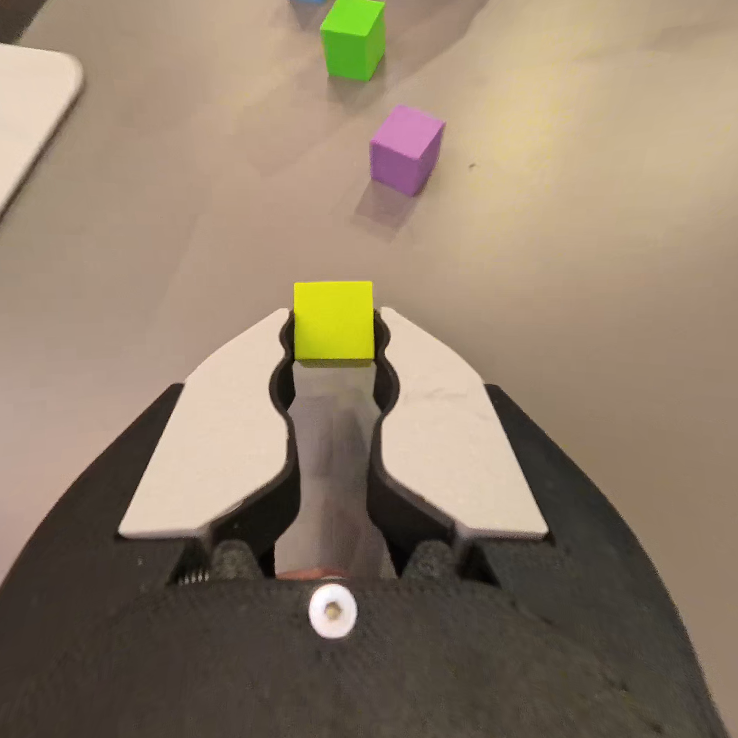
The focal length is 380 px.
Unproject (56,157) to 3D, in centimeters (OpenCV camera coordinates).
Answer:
(-18.6, -12.6, 20.2)

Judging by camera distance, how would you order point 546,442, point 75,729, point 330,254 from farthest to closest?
point 330,254 → point 546,442 → point 75,729

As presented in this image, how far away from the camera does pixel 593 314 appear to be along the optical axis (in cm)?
17.3

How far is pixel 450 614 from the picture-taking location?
0.170ft

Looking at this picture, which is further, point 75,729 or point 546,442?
point 546,442

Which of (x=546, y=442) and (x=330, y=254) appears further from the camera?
(x=330, y=254)

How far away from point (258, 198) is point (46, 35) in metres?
0.214

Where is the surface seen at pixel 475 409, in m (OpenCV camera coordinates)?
(0.023, 0.008, 0.089)

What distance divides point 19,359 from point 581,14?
0.353 meters

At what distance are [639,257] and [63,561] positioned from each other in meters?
0.220

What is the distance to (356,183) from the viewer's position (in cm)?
19.2

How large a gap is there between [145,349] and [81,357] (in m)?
0.033

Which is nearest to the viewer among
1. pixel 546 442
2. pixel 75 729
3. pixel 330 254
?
pixel 75 729

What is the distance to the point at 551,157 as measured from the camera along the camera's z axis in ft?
0.630

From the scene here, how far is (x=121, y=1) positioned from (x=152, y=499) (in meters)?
0.349

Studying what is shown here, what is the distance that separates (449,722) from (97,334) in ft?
0.663

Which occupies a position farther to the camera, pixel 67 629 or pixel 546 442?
pixel 546 442

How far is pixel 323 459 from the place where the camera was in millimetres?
161

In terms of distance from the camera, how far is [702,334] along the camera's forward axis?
0.556ft

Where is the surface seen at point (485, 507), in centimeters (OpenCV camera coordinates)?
(1.9, 2.3, 6.9)

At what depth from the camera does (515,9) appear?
21.6 centimetres

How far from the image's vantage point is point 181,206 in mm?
192

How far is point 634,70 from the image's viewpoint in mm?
203
